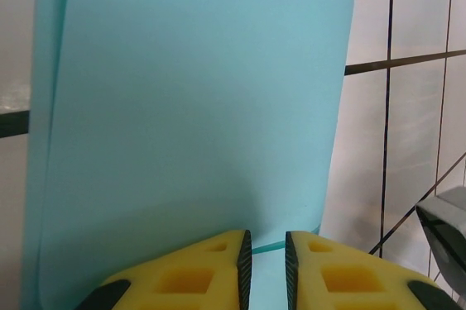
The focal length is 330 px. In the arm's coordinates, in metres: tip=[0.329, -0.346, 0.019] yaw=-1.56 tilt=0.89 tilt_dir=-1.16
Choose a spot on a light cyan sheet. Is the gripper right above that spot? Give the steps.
Light cyan sheet: at (207, 33)
Where the gripper would land: (248, 236)
Offset right in the picture ~ -0.012 m
Offset up in the picture ~ 0.058 m
Picture right, in the arm's axes = (cos(yaw), sin(yaw)) = (cos(-1.56), sin(-1.56)) = (0.011, -1.000)
Picture up, in the arm's axes = (-sin(yaw), cos(yaw)) = (1.000, 0.011)
Move = offset right * picture right + offset up * picture up = -0.012 * (0.011, -1.000) + 0.058 * (1.000, 0.011) = (0.058, 0.013) m
Target = tip + move = (0.329, -0.346) + (0.058, 0.013) = (0.387, -0.333) m
Length of the move = sqrt(0.058**2 + 0.013**2) = 0.059 m
Lined up (within 0.02 m)? 0.059 >= 0.02, so no
